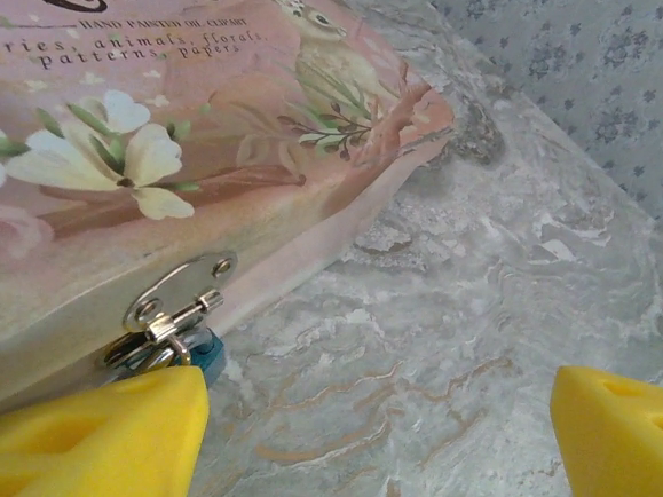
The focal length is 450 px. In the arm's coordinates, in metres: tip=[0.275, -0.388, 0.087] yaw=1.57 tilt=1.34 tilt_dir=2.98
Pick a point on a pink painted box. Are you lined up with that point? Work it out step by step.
Pink painted box: pixel (172, 142)
Where the gripper would land if it went straight down: (246, 483)
Offset right in the image ≈ -0.055 m
Offset up in the image ≈ 0.020 m
Image right, in the arm's axes = (cos(yaw), sin(yaw)) = (cos(1.57), sin(1.57)) = (0.001, 1.000)
Image up, in the arm's axes = (-sin(yaw), cos(yaw)) = (-1.000, 0.001)
Move = offset right × image right + offset up × image up = -0.055 × (0.001, 1.000) + 0.020 × (-1.000, 0.001) = (-0.020, -0.055) m
Target = tip + move = (0.275, -0.388) + (-0.020, -0.055) = (0.255, -0.443) m
Length of the move = √((-0.020)² + (-0.055)²) = 0.059 m
Lined up (within 0.02 m)? 0.059 ≥ 0.02, so no
